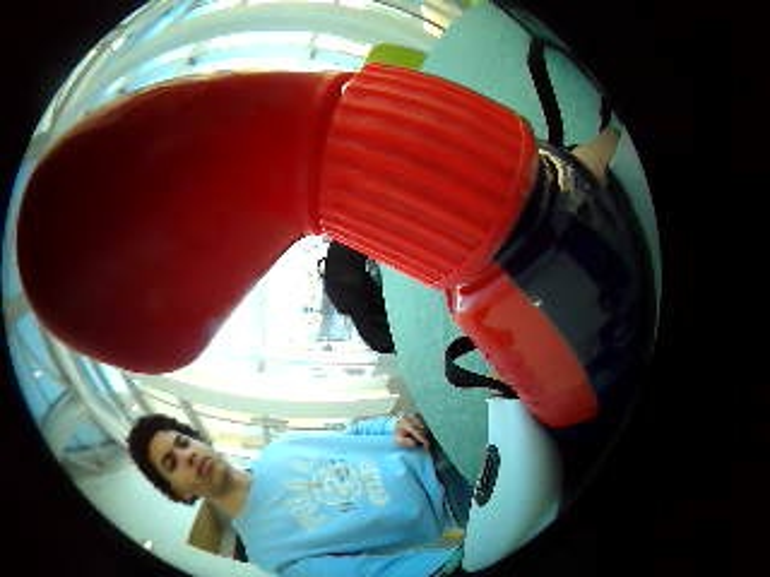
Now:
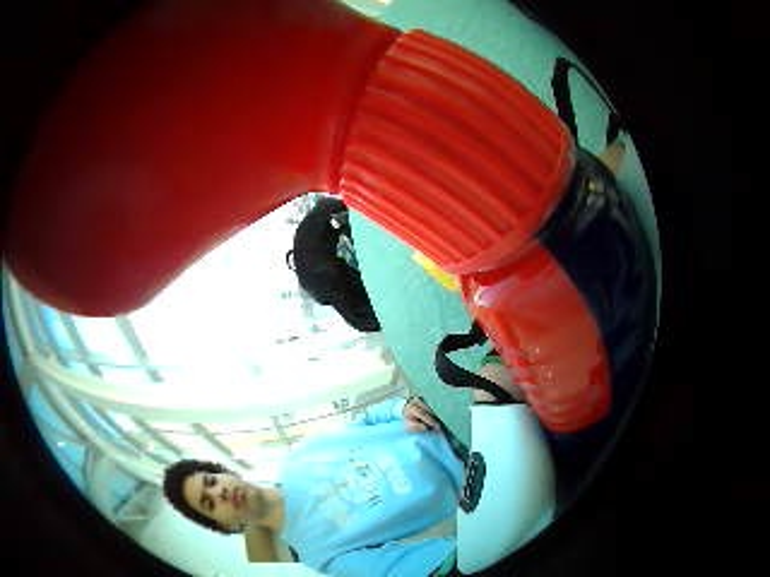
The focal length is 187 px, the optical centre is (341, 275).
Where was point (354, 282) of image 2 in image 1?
[377, 296]
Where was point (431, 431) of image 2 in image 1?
[419, 448]
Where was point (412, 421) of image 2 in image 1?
[402, 436]
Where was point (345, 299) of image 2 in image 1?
[365, 310]
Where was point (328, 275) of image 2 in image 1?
[354, 285]
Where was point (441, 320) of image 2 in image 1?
[448, 323]
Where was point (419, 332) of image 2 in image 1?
[427, 336]
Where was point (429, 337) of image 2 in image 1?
[435, 340]
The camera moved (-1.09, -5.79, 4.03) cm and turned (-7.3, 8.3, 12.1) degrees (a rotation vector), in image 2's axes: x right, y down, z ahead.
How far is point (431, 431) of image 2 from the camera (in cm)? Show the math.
In image 1: (419, 448)
Lens distortion: too large to triangulate
Depth by eye ≈ 32.0 cm
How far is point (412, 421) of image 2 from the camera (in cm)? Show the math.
In image 1: (402, 436)
Lens distortion: too large to triangulate
Depth by eye ≈ 36.7 cm
